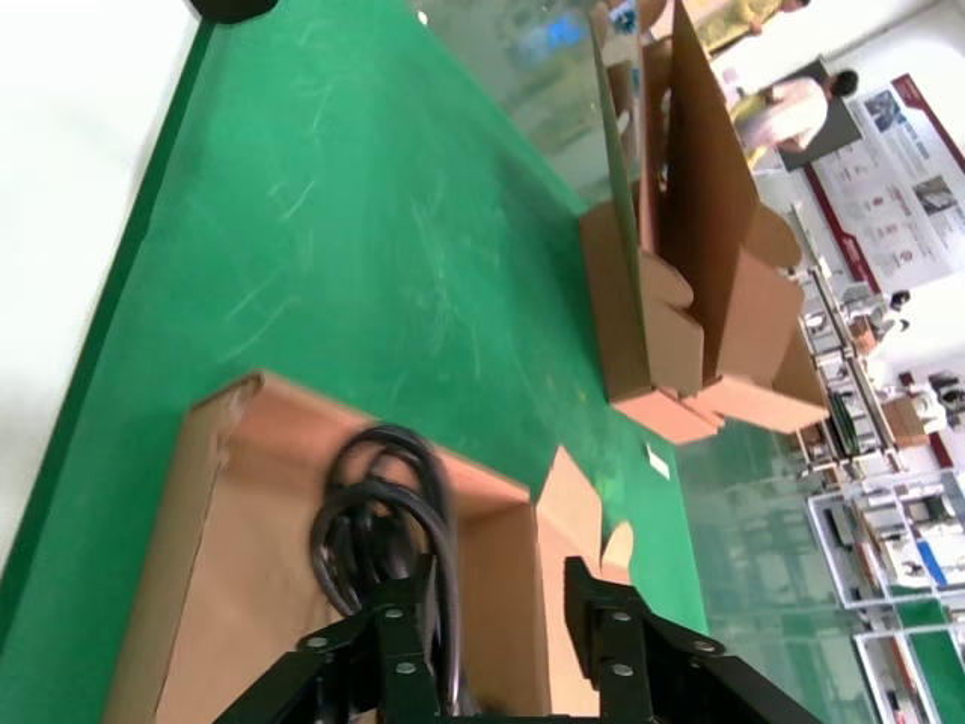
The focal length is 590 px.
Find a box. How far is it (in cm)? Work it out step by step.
Position in the image: (679, 234)
Edges: (657, 45), (720, 426)
Span in pixels = √((720 - 657)² + (426 - 45)²) = 386 px
Real span ≈ 38.6 cm
Depth = focal length × real span / span in pixels = 590 × 38.6 / 386 = 59.0 cm
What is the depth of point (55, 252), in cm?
22.2
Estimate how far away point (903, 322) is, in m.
5.367
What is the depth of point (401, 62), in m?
0.478
